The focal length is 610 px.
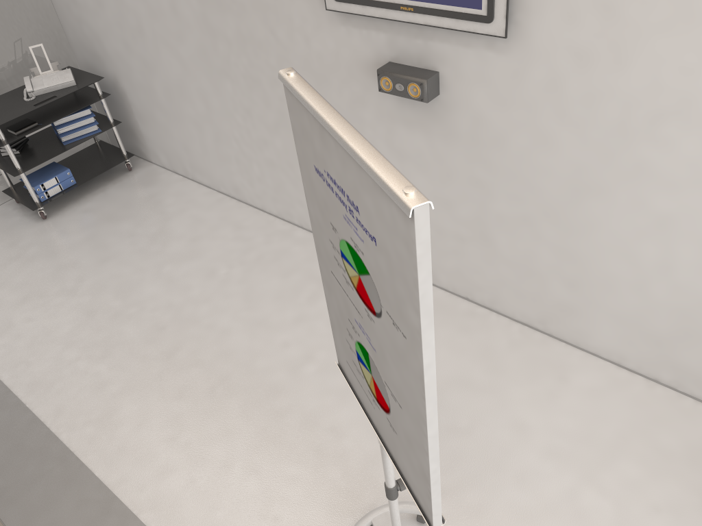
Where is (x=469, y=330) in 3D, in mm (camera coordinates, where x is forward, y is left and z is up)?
(3539, -692, -393)

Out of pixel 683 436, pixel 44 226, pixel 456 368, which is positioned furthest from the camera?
pixel 44 226

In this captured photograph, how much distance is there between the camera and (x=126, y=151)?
5464 mm

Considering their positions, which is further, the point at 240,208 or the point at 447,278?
the point at 240,208

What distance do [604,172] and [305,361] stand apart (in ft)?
6.17

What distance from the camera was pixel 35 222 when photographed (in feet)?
16.4

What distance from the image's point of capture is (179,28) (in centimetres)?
408

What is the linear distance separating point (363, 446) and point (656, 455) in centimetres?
137

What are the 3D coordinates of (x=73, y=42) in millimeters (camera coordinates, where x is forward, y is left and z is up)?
(5206, 2375, 1893)

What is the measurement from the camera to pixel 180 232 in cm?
464

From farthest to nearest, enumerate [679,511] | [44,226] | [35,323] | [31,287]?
1. [44,226]
2. [31,287]
3. [35,323]
4. [679,511]

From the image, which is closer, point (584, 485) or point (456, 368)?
point (584, 485)

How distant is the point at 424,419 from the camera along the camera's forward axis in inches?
52.5

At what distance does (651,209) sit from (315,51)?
193cm

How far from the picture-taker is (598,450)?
2.87 meters

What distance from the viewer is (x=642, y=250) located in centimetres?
274

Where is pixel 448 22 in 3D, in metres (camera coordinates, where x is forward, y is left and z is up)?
(2.67, -0.43, 1.06)

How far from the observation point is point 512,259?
330cm

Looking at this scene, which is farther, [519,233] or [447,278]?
[447,278]

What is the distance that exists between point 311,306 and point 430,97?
1.55 meters

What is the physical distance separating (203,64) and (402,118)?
5.50ft

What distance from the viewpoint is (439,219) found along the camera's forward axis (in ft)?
11.5

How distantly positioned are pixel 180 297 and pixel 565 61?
2770 mm
